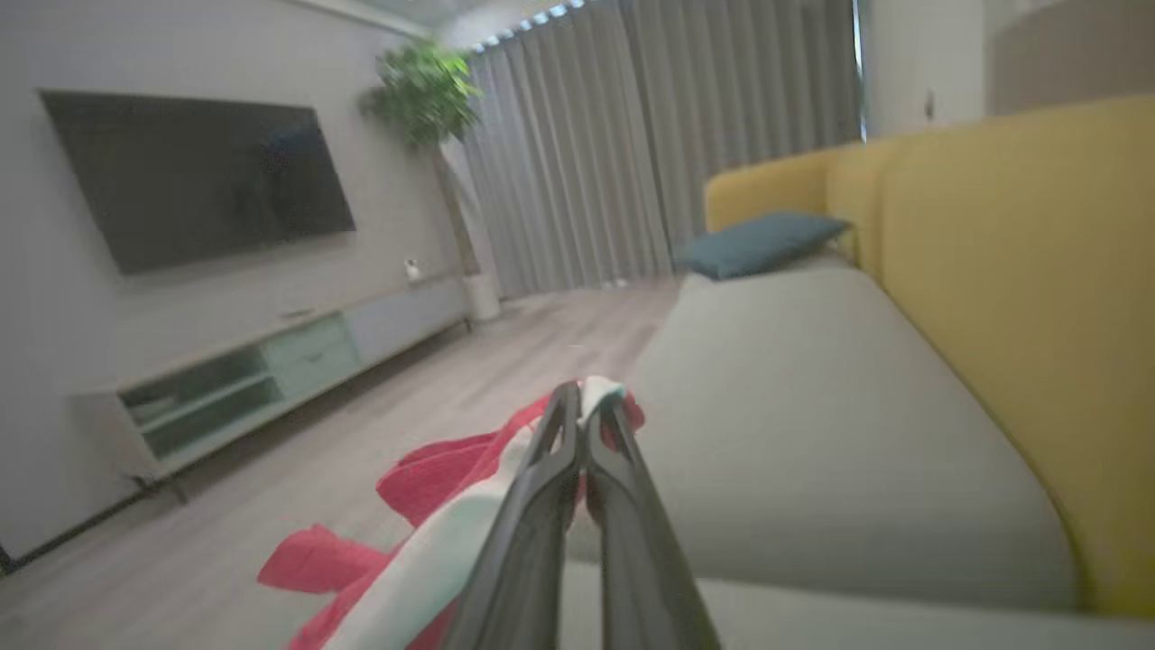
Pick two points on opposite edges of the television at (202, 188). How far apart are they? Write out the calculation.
Real span ≈ 74.2 cm
Edges: (185, 98), (216, 258)
Apparent span = √((216 - 185)² + (258 - 98)²) = 163 px
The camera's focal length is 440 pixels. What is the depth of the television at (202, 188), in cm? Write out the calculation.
Depth = focal length × real span / apparent span = 440 × 74.2 / 163 = 200.3 cm
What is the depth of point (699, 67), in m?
3.07
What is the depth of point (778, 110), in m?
2.99
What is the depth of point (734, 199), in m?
2.51
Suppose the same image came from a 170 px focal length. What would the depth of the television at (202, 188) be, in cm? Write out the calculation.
Depth = focal length × real span / apparent span = 170 × 74.2 / 163 = 77.4 cm
